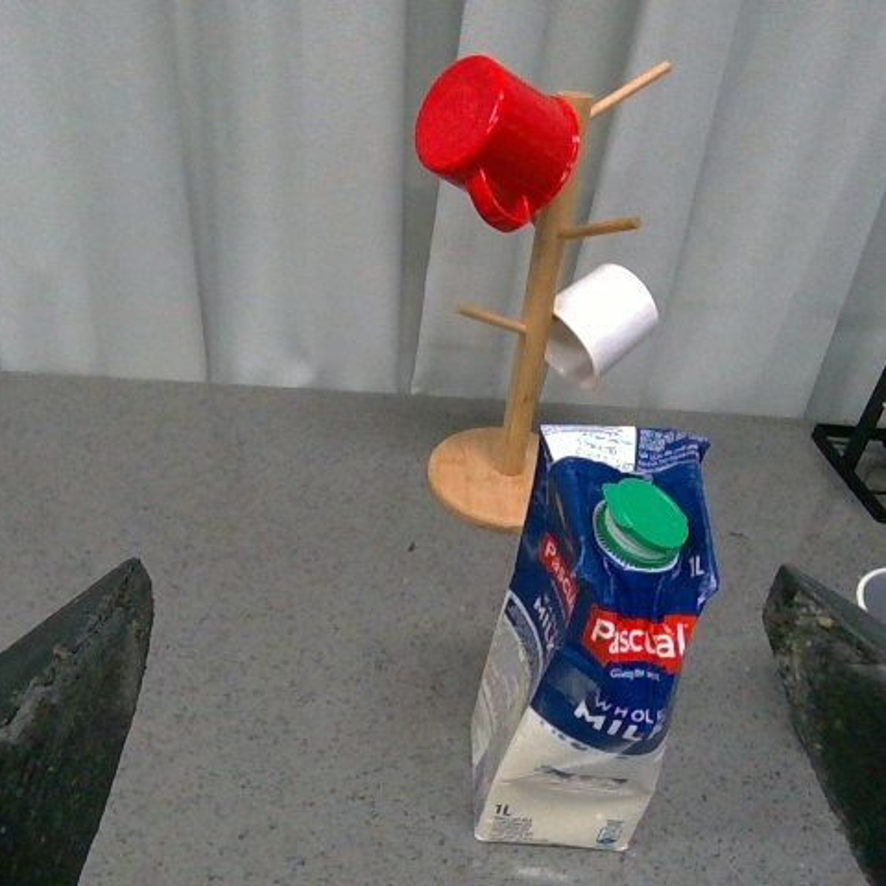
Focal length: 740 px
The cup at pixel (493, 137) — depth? ~38.5cm
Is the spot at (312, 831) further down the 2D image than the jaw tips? yes
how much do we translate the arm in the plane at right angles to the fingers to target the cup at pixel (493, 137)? right 4.8cm, up 1.8cm
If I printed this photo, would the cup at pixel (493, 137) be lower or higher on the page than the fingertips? higher
